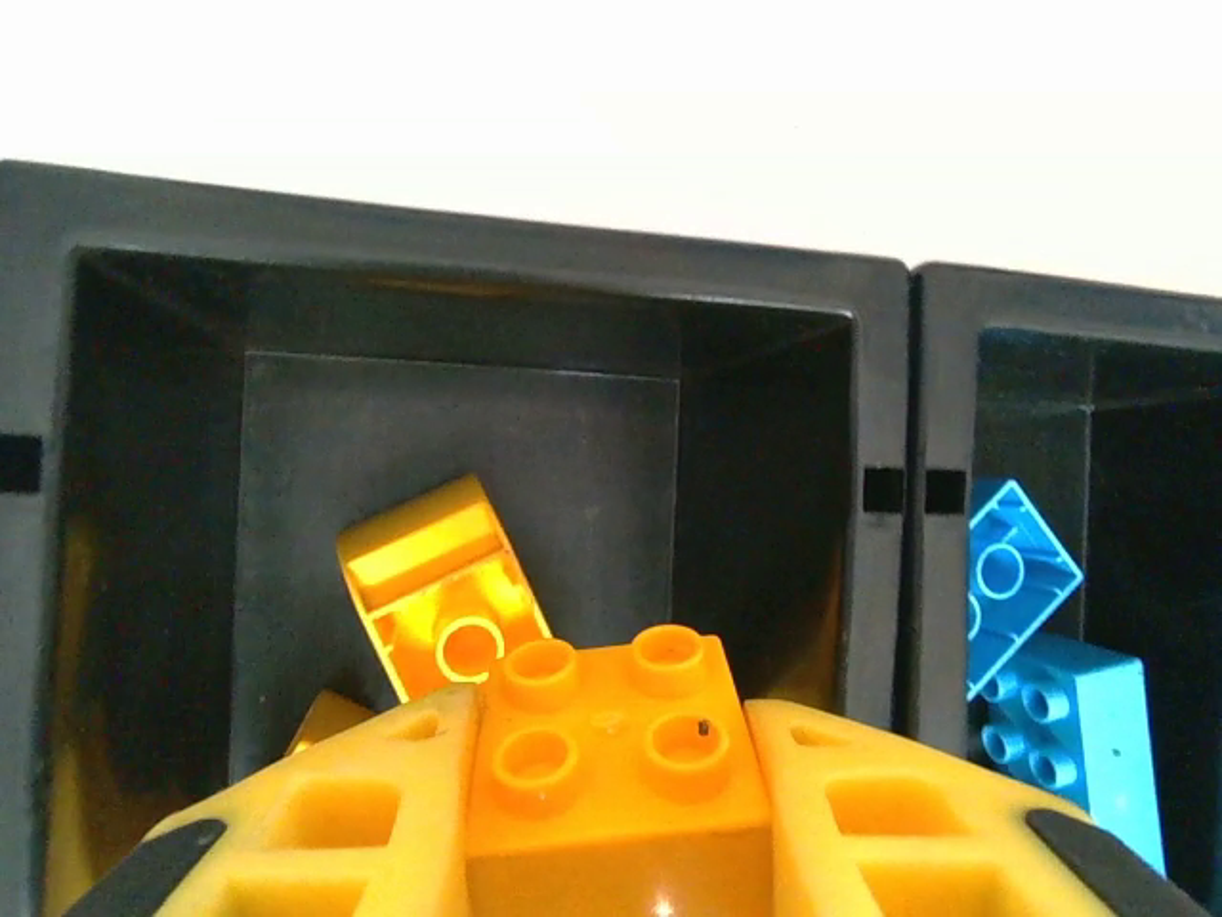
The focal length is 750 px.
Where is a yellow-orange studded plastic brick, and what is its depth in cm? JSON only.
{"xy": [443, 600], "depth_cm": 14.5}
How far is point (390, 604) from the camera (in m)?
0.142
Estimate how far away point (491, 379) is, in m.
0.172
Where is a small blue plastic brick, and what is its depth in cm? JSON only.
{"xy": [1066, 730], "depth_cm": 17.7}
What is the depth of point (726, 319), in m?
0.117
